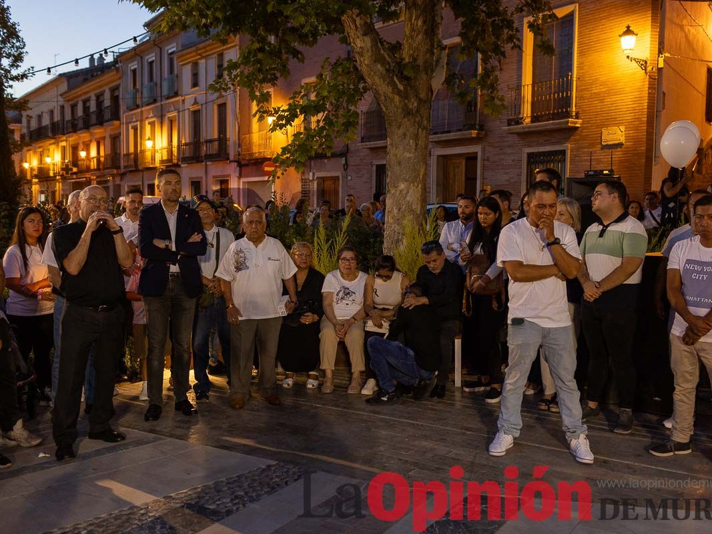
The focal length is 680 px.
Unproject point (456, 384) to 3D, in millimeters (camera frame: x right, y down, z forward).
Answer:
(1000, 1169, 6713)

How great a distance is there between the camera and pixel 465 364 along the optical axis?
705cm

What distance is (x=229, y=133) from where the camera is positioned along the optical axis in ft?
93.9

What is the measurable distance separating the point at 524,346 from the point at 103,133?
132ft

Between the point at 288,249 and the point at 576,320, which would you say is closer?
the point at 576,320

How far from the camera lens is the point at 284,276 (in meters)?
6.39

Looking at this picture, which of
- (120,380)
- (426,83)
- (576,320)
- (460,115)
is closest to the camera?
(576,320)

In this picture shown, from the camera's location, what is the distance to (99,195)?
5142 mm

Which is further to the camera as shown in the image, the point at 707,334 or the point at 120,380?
the point at 120,380

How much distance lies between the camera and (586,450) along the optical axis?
462cm

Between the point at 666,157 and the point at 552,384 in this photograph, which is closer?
the point at 552,384

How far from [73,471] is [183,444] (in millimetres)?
797

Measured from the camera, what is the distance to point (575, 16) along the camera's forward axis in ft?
50.2

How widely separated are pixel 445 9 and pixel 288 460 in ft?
52.8

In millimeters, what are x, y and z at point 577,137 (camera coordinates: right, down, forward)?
(5078, -2975, 15457)

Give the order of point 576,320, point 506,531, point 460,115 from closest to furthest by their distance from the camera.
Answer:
1. point 506,531
2. point 576,320
3. point 460,115

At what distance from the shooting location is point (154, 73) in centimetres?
3419

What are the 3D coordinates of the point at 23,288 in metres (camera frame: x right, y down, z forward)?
(-2.98, 0.19, 6.12)

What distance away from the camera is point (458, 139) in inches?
712

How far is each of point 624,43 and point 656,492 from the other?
39.1 ft

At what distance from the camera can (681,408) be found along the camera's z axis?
4705mm

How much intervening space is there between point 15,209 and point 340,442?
12818 millimetres

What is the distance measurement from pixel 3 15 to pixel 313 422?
26.9m
